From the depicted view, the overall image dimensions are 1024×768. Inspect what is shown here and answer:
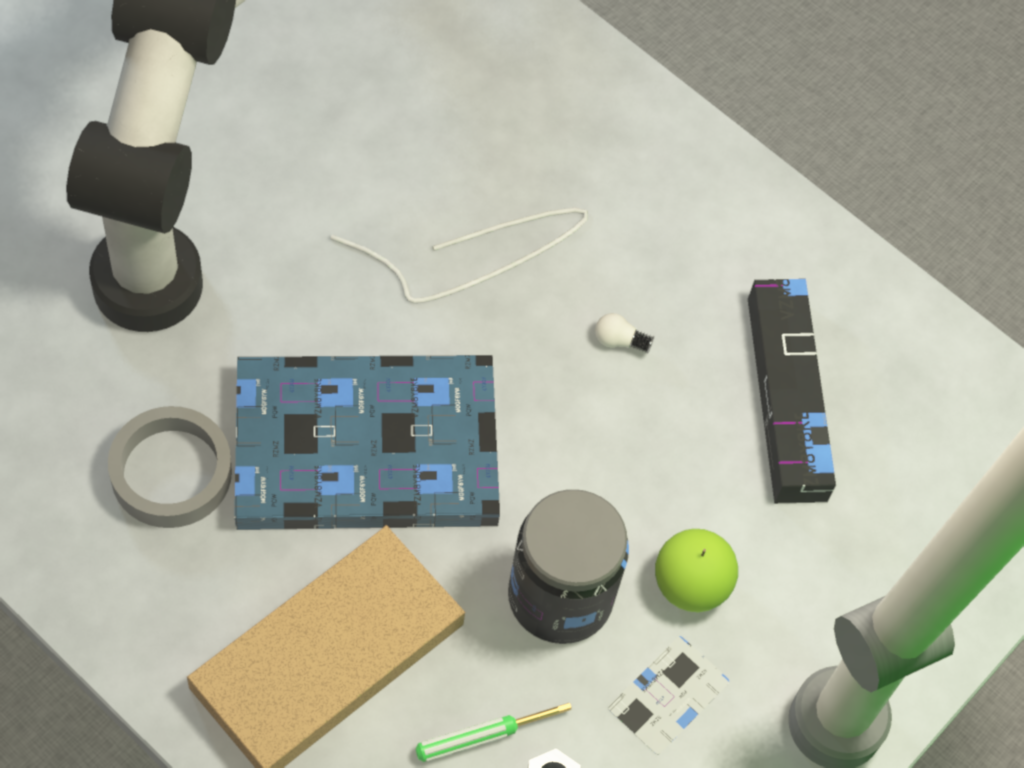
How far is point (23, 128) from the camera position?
1.802 meters

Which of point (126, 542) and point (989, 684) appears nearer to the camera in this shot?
point (126, 542)

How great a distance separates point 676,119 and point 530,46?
0.152 m

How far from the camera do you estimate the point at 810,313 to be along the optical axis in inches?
68.19

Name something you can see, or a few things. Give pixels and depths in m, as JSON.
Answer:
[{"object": "jar", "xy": [568, 566], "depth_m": 1.516}, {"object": "box", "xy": [326, 651], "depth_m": 1.568}]

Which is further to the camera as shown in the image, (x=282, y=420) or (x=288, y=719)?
(x=282, y=420)

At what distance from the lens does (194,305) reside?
1.723 meters

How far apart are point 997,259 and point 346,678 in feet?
5.120

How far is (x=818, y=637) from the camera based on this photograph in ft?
5.361

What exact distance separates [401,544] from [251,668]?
0.502 ft

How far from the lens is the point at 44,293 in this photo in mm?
1728

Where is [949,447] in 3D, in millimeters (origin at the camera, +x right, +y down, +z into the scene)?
(367, 53, 1722)

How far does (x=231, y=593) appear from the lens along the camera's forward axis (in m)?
1.615

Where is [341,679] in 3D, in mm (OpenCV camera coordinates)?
(-129, 224, 1559)

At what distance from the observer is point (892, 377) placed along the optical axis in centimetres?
174.9

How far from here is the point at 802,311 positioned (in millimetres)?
1732

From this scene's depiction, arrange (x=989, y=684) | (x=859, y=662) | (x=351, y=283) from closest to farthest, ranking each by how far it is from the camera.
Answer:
1. (x=859, y=662)
2. (x=351, y=283)
3. (x=989, y=684)

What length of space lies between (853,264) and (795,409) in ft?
0.591
